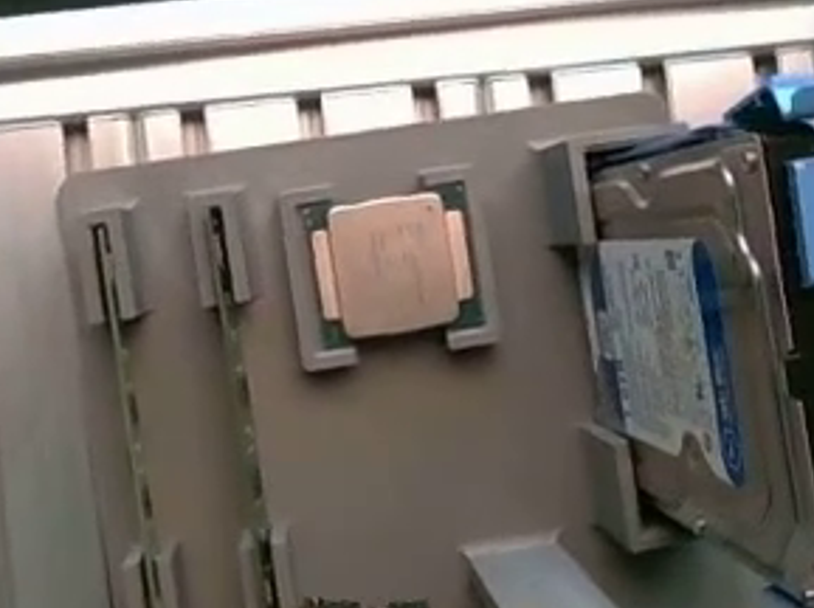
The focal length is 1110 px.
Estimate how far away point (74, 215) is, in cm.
36.9
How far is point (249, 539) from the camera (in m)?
0.352
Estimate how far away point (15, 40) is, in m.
0.379
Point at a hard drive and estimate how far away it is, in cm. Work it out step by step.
Position in the image: (744, 254)
Edge pixels: (726, 127), (773, 583)
Span in pixels = sqrt((773 - 726)^2 + (583 - 127)^2) = 458 px
Actual span: about 10.3 cm
Depth = focal length * actual span / span in pixels = 1110 * 10.3 / 458 = 25.0 cm
